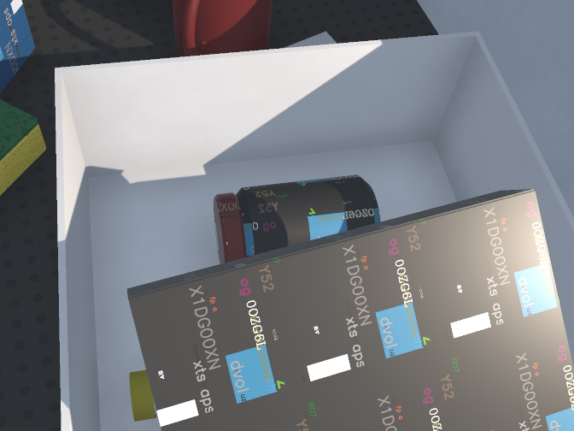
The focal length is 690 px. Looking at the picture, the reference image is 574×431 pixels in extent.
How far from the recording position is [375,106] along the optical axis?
54.4 cm

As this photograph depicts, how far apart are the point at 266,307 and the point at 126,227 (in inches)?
9.58

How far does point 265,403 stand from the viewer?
310 mm

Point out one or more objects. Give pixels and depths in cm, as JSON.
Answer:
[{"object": "jar", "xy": [290, 214], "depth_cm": 46.4}]

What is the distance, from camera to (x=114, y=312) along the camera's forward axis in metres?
0.48

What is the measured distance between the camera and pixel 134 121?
503 millimetres

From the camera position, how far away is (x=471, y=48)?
0.51 metres

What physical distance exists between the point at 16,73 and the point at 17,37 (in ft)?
0.11

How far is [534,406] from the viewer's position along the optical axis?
0.34m

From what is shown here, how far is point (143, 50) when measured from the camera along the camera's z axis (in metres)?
0.63

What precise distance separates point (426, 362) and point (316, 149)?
279 millimetres

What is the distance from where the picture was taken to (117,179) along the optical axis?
54.7cm

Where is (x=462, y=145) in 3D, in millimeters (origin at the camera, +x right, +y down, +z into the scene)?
(136, -54, 543)

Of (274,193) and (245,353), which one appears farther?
(274,193)

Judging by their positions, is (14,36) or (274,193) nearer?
(274,193)

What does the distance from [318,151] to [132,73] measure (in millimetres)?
180

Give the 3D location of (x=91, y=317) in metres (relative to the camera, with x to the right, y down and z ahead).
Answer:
(-0.133, 0.069, 0.461)
